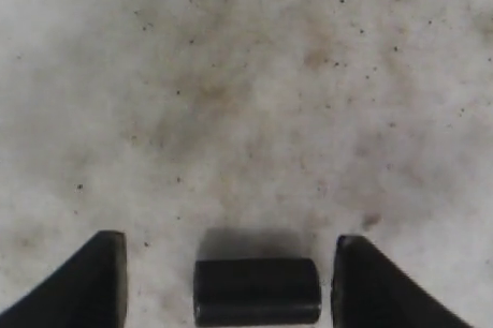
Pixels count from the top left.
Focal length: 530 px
gripper aperture needed for the short black sleeve? Tell me briefly.

Edge to edge, the short black sleeve spans 0.018 meters.

Longest visible extent of the short black sleeve? Tell me briefly.

A ruler laid along the short black sleeve would read about 0.034 meters.

Estimate depth: the short black sleeve. Tell me briefly.

In camera coordinates, the short black sleeve has a depth of 0.143 meters.

